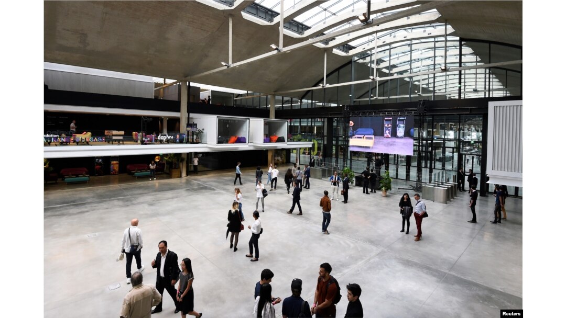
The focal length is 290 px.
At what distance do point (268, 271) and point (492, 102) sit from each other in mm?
9878

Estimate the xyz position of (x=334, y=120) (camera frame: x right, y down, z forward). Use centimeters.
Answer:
(449, -339, 2514)

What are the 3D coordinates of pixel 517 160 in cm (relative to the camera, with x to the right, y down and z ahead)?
(771, 4, 940)

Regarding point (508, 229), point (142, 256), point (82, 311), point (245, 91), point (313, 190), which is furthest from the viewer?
point (245, 91)

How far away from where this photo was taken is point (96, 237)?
28.5 feet

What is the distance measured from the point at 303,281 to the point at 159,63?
16.8 metres

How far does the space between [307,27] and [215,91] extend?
1079 centimetres

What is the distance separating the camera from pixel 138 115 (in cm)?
2016

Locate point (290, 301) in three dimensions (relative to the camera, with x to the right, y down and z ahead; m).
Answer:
(0.10, 1.91, 3.82)

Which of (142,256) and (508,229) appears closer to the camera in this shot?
(142,256)

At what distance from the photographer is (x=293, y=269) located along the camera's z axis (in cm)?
678

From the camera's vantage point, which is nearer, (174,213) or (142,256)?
(142,256)

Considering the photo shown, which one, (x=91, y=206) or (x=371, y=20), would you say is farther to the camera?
(x=91, y=206)

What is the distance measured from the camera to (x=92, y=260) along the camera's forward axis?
717 cm

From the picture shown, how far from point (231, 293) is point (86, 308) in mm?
2599

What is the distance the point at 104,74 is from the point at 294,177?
15012 millimetres

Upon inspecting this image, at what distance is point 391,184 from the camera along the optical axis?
687 inches

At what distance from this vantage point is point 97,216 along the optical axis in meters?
10.8

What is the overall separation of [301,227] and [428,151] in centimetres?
1271

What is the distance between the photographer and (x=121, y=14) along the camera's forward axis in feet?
44.1

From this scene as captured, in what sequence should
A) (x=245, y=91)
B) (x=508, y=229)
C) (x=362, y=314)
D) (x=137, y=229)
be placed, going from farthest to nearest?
(x=245, y=91), (x=508, y=229), (x=137, y=229), (x=362, y=314)

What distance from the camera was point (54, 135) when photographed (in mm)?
14188

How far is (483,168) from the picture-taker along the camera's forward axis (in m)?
16.0
